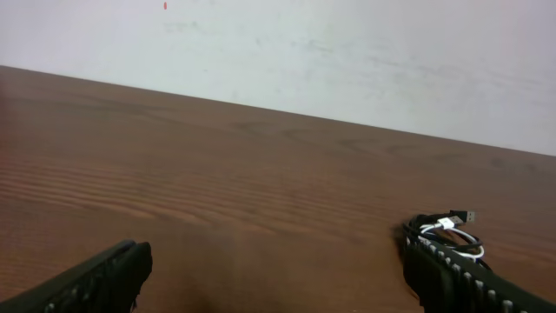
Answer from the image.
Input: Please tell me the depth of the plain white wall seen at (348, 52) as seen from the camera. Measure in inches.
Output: 21.3 inches
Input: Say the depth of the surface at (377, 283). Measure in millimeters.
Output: 290 millimeters
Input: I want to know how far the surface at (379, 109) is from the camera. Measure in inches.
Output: 23.6 inches
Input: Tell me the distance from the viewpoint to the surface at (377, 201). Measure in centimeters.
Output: 40.6 centimeters
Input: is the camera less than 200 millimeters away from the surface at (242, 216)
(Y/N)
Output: N
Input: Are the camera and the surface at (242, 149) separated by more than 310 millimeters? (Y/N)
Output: Y
